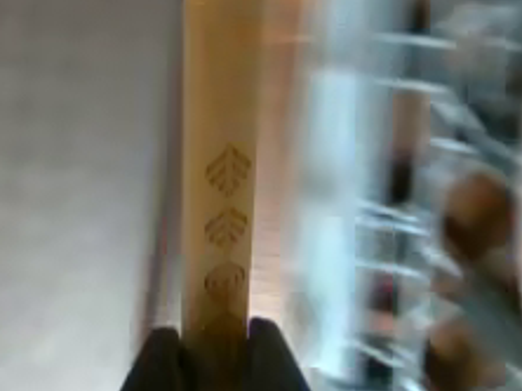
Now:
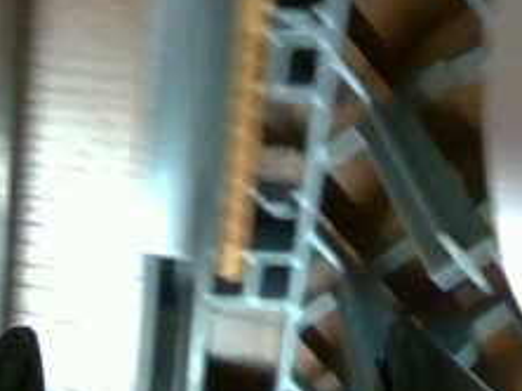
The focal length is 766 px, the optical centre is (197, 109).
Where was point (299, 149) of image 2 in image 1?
[403, 310]
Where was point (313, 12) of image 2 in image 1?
[414, 205]
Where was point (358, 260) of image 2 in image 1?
out of view
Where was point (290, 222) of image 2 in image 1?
[396, 370]
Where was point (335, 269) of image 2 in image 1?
out of view
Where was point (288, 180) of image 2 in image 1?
[394, 335]
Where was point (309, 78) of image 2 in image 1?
[411, 254]
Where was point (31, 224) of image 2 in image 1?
hidden
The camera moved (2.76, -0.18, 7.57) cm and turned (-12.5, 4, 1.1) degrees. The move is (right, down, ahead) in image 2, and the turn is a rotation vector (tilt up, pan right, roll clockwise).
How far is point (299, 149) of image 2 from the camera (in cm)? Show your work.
Match in image 1: (403, 310)
Lens distortion: small
With the camera's turn undone = (403, 310) rotated by (12.5, -4, -1.1) degrees = (343, 133)
Disparity in x = 343 - 299 = 44 px
Pixels from centre = 343 - 197 = 146 px
Depth = (focal length × move right - pixels from centre × move ahead) / disparity = (766 × 2.76 - 146 × 7.57) / 44 = (2114.16 - 1105.22) / 44 = 1008.94 / 44 = 22.9 cm
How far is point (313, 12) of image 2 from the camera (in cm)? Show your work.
Match in image 1: (414, 205)
Lens distortion: small
With the camera's turn undone = (414, 205) rotated by (12.5, -4, -1.1) degrees = (357, 33)
Disparity in x = 357 - 313 = 44 px
Pixels from centre = 357 - 197 = 160 px
Depth = (focal length × move right - pixels from centre × move ahead) / disparity = (766 × 2.76 - 160 × 7.57) / 44 = (2114.16 - 1211.2) / 44 = 902.96 / 44 = 20.5 cm
